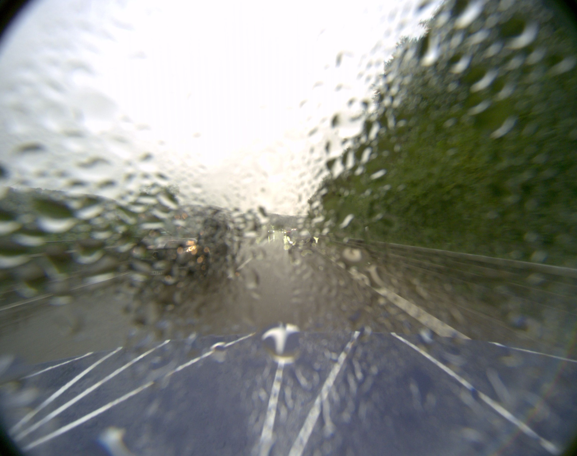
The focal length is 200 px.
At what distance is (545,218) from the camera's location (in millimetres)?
4583

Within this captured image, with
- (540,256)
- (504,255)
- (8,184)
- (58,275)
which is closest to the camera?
(540,256)

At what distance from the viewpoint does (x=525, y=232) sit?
5030 mm

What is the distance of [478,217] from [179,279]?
29.5ft

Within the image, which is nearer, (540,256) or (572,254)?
(572,254)

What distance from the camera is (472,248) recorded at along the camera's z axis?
6.23 meters

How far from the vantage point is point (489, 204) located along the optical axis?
5.79 meters

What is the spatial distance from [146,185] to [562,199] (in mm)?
25686

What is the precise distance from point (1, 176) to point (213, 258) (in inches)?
757

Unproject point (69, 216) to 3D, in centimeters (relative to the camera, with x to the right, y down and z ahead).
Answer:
(-1304, -78, 1199)

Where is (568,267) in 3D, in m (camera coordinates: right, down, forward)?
(5.82, 0.79, 4.23)

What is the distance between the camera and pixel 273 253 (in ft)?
42.9

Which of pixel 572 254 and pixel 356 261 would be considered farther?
pixel 356 261

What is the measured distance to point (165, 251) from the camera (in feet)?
18.8

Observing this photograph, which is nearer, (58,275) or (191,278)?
(191,278)

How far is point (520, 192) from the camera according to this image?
574 centimetres

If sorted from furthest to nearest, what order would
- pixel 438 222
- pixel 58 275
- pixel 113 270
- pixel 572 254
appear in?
pixel 438 222, pixel 113 270, pixel 58 275, pixel 572 254

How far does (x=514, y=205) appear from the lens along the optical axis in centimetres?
542

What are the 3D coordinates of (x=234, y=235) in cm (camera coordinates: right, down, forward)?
(-293, 25, 1075)

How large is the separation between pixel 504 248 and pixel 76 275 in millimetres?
13496

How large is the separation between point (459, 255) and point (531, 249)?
82.3 inches

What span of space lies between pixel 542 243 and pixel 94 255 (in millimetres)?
13855

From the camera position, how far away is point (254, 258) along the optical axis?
11.3 m
